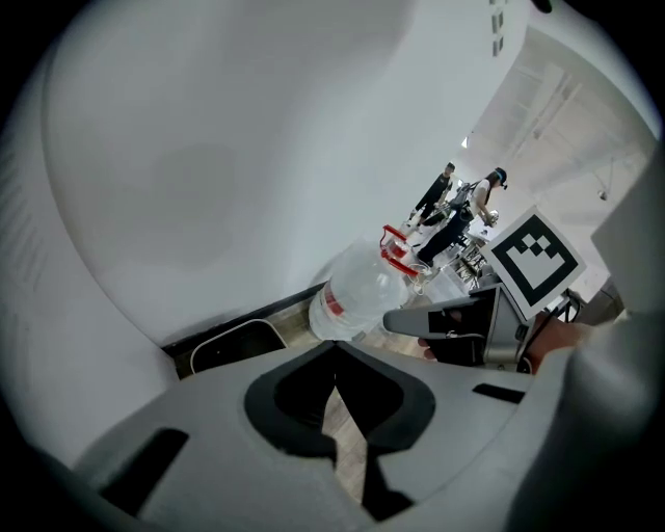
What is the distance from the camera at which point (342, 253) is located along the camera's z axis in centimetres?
65.1

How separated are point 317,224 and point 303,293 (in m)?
0.413

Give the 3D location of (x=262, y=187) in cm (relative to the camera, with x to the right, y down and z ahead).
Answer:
(-11.3, -12.6, 22.6)

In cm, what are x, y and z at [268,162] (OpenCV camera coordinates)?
(-9.5, -15.4, 20.0)

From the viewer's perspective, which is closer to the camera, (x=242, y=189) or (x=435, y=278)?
(x=242, y=189)

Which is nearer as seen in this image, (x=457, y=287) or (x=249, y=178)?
(x=249, y=178)

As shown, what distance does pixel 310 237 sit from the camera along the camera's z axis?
428mm

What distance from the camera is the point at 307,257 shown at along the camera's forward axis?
50.1 cm

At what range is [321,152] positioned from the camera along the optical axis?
242mm

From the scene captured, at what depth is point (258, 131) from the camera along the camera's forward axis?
0.508 feet

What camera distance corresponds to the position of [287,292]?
61.3 cm

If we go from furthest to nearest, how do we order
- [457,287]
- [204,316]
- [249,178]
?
[457,287], [204,316], [249,178]

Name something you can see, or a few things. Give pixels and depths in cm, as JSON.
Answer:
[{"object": "container", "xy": [358, 294], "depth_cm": 50.8}]

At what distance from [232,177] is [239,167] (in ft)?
0.055

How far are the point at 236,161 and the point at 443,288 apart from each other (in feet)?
6.122

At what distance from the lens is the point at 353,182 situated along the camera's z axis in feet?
1.188

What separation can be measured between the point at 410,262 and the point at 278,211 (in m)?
2.028

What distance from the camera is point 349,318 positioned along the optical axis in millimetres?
555
